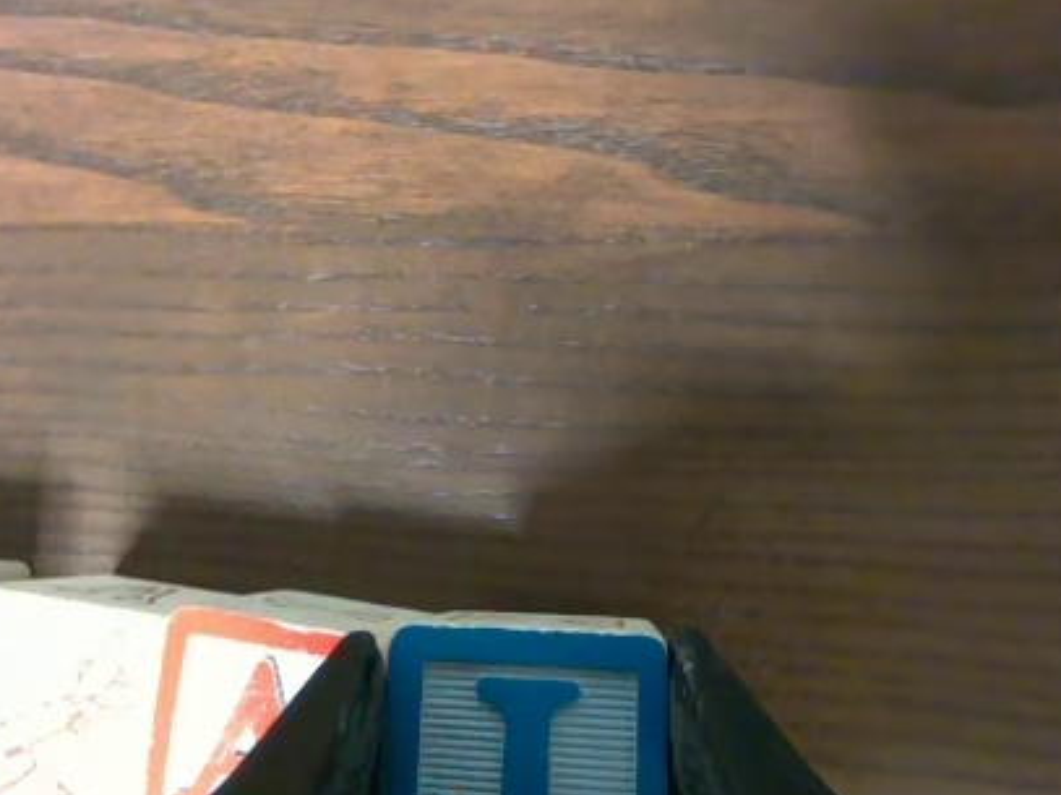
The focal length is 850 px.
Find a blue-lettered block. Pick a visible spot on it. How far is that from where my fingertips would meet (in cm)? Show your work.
Where the fingertips would meet: pixel (506, 705), depth ≈ 9.5 cm
Blue-lettered block: pixel (525, 751), depth ≈ 8.3 cm
Forward = object depth - fingertip depth = 8.3 - 9.5 = -1.2 cm
Right of the fingertips ≈ 0.2 cm
Down from the fingertips ≈ 0.0 cm
Total distance = sqrt(forward^2 + right^2 + down^2) = sqrt((-1.2)^2 + 0.2^2 + 0.0^2) = 1.2 cm
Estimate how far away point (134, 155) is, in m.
0.155
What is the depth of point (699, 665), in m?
0.082
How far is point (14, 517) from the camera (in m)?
0.148
